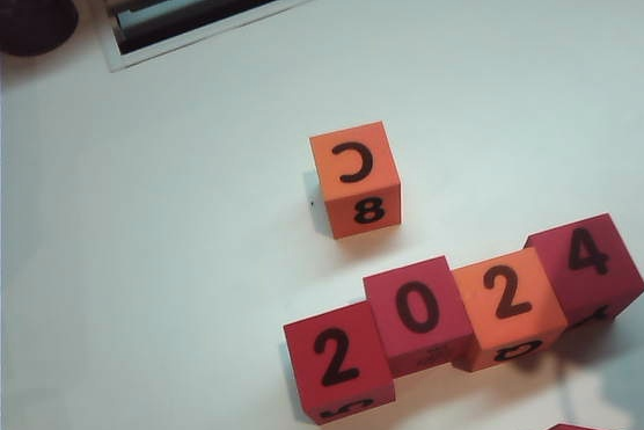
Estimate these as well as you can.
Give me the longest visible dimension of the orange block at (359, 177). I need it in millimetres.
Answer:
about 69mm
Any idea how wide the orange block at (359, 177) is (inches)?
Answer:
about 1.9in
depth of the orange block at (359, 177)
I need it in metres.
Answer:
about 0.333m
